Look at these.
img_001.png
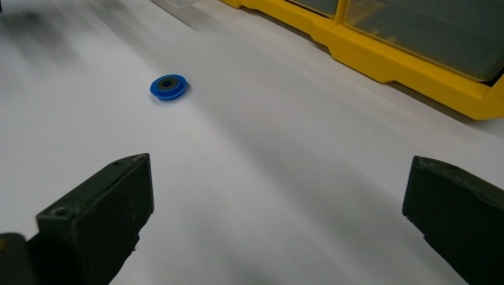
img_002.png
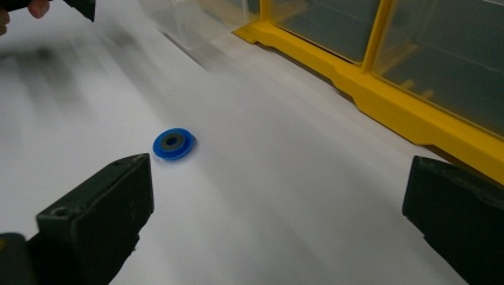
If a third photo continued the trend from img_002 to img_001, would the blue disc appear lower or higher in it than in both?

higher

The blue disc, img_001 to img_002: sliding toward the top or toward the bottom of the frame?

toward the bottom

